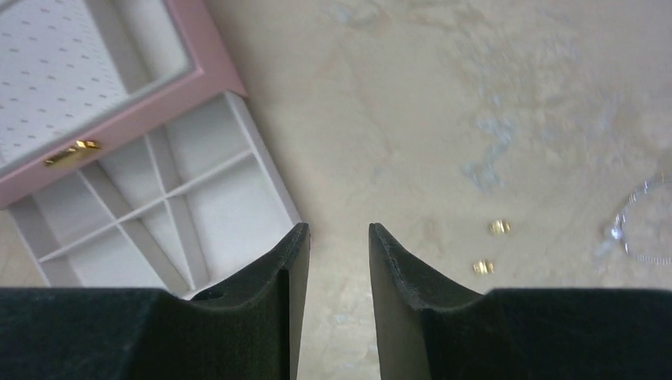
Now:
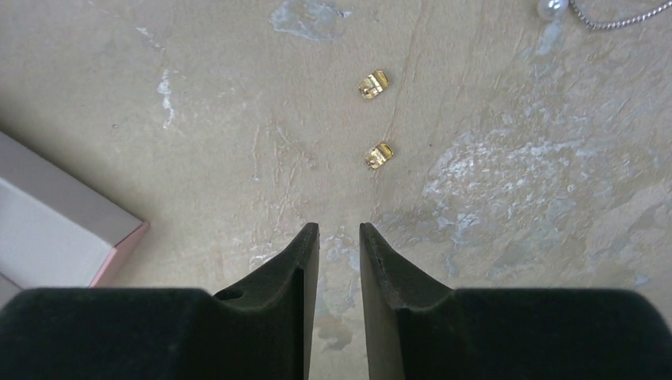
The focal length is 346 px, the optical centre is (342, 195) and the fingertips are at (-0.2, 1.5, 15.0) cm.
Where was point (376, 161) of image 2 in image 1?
[480, 269]
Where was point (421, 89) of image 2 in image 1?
[523, 242]
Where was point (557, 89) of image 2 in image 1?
[599, 278]
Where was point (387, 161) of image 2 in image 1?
[486, 273]
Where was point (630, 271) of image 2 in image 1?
out of view
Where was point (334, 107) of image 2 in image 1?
[469, 228]
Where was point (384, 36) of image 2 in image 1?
[516, 205]
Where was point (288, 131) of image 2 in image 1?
[435, 228]
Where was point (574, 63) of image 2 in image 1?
[613, 268]
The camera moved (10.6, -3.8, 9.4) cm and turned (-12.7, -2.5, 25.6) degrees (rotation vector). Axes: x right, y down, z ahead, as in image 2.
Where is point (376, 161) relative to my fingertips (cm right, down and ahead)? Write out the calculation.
Match in image 1: (480, 269)
Lens distortion: small
Corrected for the turn = (480, 269) rotated by (12.7, 2.5, -25.6) degrees = (499, 123)
Shift in x = 499 - 376 = 123 px
Pixels from centre = 499 - 342 = 157 px
Depth = (focal length * move right - pixels from centre * move ahead) / shift = (346 * 10.6 - 157 * 9.4) / 123 = (3667.6 - 1475.8) / 123 = 2191.8 / 123 = 17.8 cm
Right of the camera = (x - centre x) * depth / focal length = (376 - 342) * 17.8 / 346 = 1.7 cm
Down from the camera = (y - centre y) * depth / focal length = (161 - 195) * 17.8 / 346 = -1.7 cm
Offset = (right, down, depth) - fingertips = (1.7, -1.7, 17.8) - (-0.2, 1.5, 15.0) = (1.9, -3.2, 2.8) cm
Is that point where the fingertips would close? no
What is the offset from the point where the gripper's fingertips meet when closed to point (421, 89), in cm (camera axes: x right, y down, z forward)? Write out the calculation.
Match in image 1: (523, 242)
Lens distortion: small
Corrected for the turn = (523, 242) rotated by (12.7, 2.5, -25.6) degrees = (532, 78)
Shift in x = 532 - 421 = 111 px
Pixels from centre = 532 - 342 = 190 px
Depth = (focal length * move right - pixels from centre * move ahead) / shift = (346 * 10.6 - 190 * 9.4) / 111 = (3667.6 - 1786) / 111 = 1881.6 / 111 = 17.0 cm
Right of the camera = (x - centre x) * depth / focal length = (421 - 342) * 17.0 / 346 = 3.9 cm
Down from the camera = (y - centre y) * depth / focal length = (89 - 195) * 17.0 / 346 = -5.2 cm
Offset = (right, down, depth) - fingertips = (3.9, -5.2, 17.0) - (-0.2, 1.5, 15.0) = (4.1, -6.7, 2.0) cm
Is that point where the fingertips would close? no
